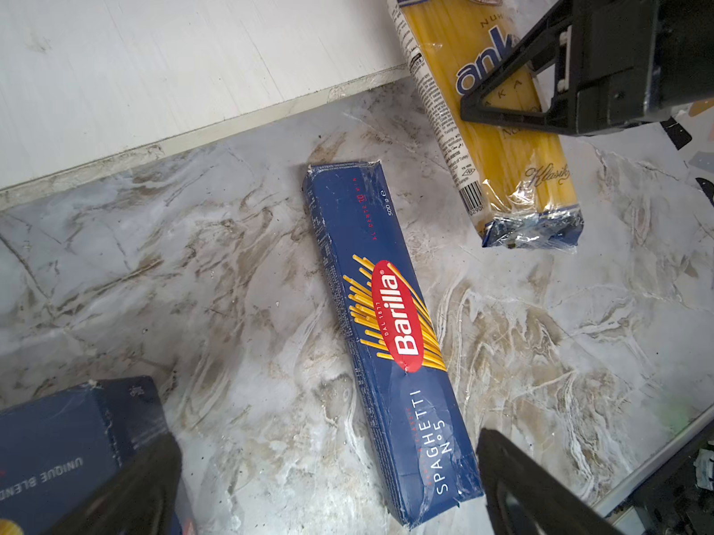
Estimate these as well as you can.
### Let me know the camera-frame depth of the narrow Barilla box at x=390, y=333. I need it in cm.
23.0

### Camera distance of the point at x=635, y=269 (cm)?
38.2

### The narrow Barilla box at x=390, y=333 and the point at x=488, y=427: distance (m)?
0.131

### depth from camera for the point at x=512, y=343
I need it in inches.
11.9

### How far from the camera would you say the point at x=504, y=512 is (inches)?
3.3

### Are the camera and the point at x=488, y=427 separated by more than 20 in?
no

